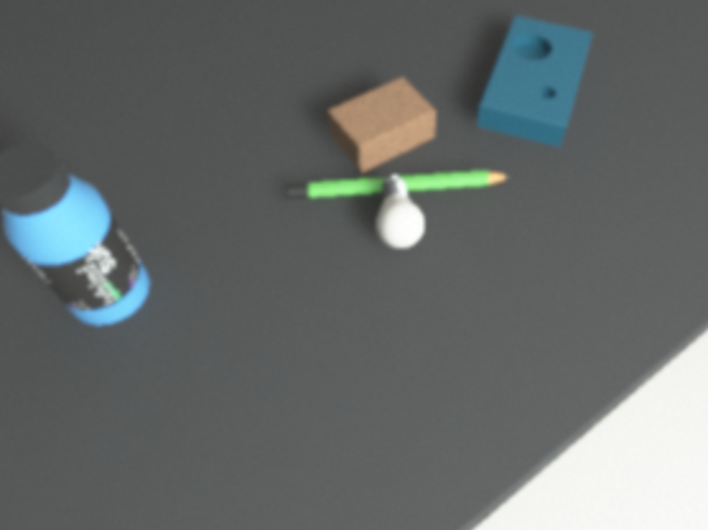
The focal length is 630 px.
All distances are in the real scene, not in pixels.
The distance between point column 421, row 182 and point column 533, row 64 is 12.4 cm.
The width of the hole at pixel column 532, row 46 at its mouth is 2.8 cm.
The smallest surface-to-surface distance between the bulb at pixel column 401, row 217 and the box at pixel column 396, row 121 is 2.4 cm.
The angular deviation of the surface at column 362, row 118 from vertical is 90 deg.
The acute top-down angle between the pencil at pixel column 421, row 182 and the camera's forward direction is 89 deg.
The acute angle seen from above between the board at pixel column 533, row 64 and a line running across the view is 69 deg.
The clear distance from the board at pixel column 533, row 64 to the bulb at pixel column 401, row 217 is 7.9 cm.
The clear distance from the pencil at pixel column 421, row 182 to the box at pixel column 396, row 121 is 1.0 cm.
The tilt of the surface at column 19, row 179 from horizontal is 1 deg.
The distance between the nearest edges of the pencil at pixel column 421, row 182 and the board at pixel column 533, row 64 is 3.9 cm.
